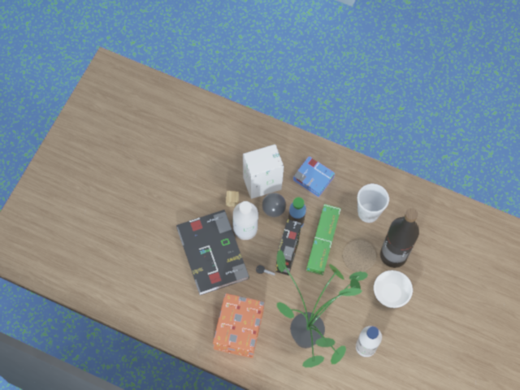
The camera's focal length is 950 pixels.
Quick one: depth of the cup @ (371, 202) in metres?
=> 2.63
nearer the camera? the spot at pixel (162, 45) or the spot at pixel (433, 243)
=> spot at pixel (433, 243)
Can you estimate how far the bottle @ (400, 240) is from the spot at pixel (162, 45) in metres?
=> 1.77
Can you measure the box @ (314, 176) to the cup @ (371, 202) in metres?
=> 0.17
